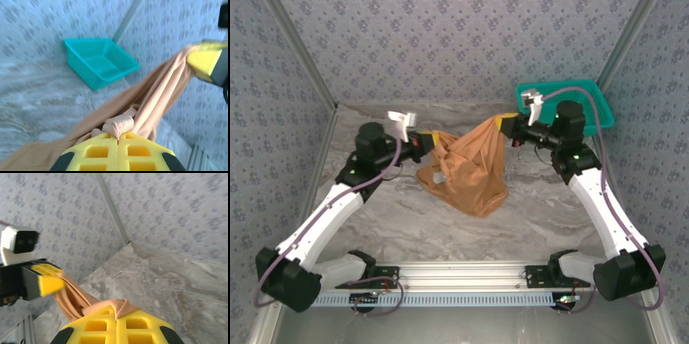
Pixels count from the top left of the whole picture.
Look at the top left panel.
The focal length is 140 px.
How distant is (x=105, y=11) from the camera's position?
2.164 ft

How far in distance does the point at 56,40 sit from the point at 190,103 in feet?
2.282

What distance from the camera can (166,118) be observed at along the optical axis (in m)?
0.788

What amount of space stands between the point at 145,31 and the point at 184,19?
0.195m

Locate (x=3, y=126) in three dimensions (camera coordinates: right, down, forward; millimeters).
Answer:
(-282, 102, 347)

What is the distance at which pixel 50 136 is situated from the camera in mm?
389

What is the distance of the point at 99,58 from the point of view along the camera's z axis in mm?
823

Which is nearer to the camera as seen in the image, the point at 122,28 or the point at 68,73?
the point at 68,73

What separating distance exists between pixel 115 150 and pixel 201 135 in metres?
0.796

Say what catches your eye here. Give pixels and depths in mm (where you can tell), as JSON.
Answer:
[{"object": "metal post", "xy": [126, 18], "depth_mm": 779}, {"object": "teal mesh basket", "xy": [83, 68]}]

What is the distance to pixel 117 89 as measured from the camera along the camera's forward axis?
0.705m

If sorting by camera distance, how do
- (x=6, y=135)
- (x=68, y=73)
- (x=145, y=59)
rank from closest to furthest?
1. (x=6, y=135)
2. (x=68, y=73)
3. (x=145, y=59)

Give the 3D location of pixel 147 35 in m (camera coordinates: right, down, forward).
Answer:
(0.174, -0.270, 0.754)

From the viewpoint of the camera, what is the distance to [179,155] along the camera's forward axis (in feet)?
1.949

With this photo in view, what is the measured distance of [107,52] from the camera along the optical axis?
33.66 inches

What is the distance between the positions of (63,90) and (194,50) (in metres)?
0.458

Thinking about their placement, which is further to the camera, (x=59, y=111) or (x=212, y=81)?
(x=59, y=111)

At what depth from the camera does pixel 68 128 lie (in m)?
0.431
